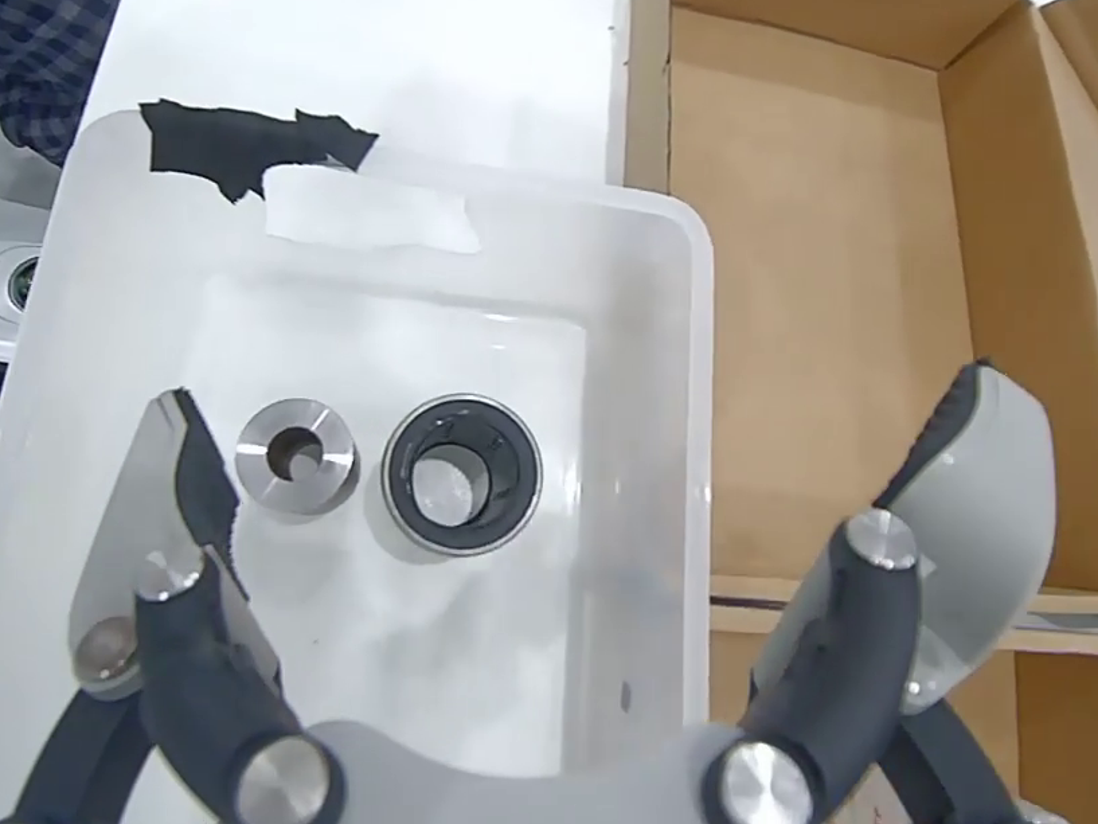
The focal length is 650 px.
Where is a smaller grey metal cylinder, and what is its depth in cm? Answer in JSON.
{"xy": [297, 461], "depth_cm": 22.5}
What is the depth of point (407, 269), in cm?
26.8
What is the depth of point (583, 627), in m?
0.27
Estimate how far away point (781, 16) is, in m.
0.36
